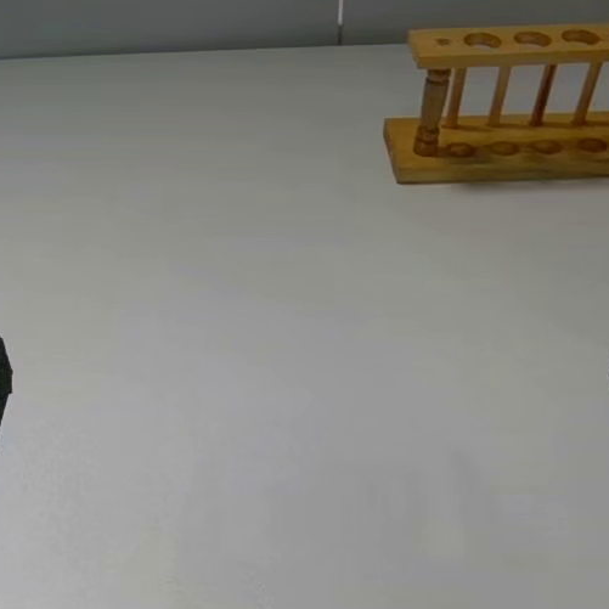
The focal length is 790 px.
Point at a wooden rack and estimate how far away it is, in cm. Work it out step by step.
Location: (588, 142)
Edges: (587, 26), (592, 175)
Size in the image = sqrt((592 - 587)**2 + (175 - 26)**2) = 149 px
Physical size ~ 7.9 cm
Depth = focal length * physical size / size in the image = 790 * 7.9 / 149 = 41.9 cm
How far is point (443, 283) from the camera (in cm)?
38.1
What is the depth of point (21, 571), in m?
0.274
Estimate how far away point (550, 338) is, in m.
0.353
